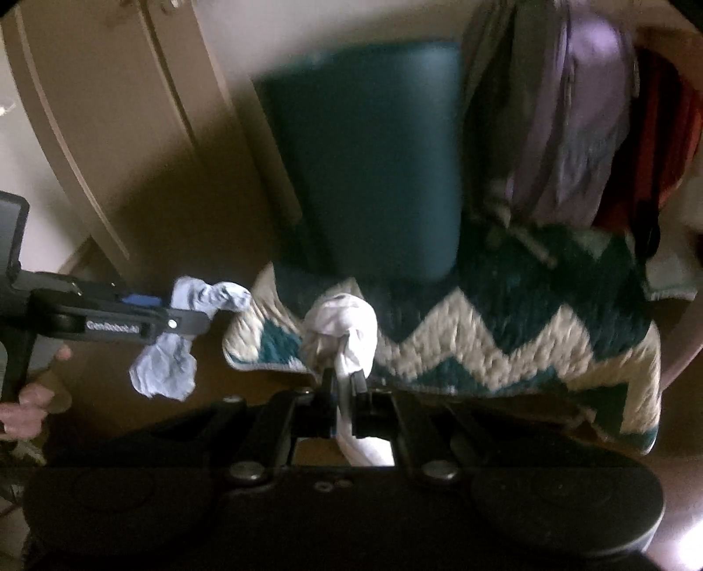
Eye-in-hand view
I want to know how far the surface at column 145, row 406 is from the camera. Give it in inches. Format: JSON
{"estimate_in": 32.2}
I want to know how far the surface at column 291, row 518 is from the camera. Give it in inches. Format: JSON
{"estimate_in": 1.7}
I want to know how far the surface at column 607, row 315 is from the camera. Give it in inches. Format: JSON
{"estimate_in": 12.3}
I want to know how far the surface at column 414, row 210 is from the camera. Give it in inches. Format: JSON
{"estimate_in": 12.8}
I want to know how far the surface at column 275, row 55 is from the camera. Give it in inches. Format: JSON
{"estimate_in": 23.8}
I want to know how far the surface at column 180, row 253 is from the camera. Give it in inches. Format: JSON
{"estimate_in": 40.1}
